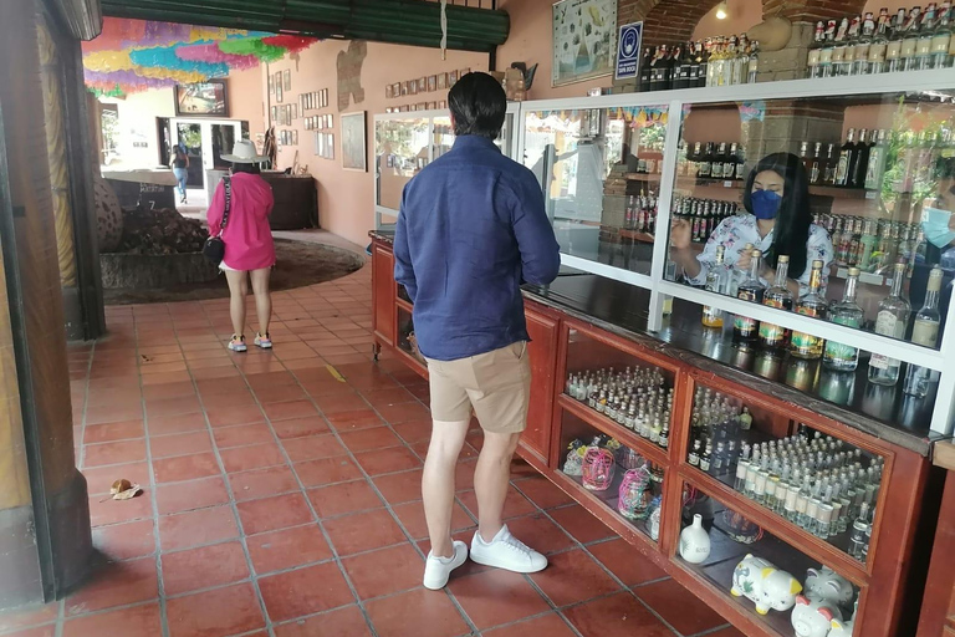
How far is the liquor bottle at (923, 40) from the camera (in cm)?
238.5
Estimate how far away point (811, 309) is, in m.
2.141
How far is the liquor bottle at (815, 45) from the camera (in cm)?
299.4
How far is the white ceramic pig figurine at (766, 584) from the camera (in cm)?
203.7
